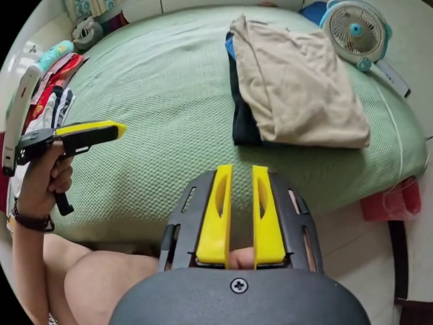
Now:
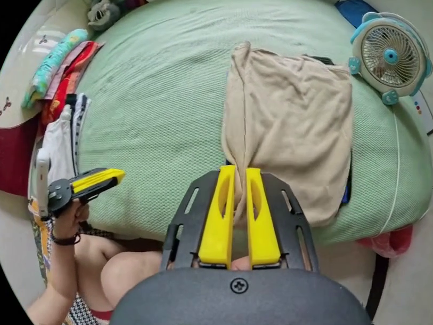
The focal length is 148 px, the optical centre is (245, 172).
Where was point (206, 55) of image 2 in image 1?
[196, 44]
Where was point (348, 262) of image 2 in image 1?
[367, 244]
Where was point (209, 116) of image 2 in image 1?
[208, 80]
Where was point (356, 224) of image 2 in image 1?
[378, 164]
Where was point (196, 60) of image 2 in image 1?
[187, 48]
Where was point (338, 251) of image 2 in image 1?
[355, 235]
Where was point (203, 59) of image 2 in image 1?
[194, 47]
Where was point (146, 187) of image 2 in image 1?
[136, 155]
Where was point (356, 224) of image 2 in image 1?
[379, 164]
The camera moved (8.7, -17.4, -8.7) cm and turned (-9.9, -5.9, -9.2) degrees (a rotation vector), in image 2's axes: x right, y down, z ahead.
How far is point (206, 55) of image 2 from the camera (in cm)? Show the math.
Match in image 1: (196, 44)
Lens distortion: too large to triangulate
Estimated depth ≈ 47.3 cm
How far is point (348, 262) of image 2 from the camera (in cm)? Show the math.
Match in image 1: (367, 244)
Lens distortion: too large to triangulate
Estimated depth ≈ 89.3 cm
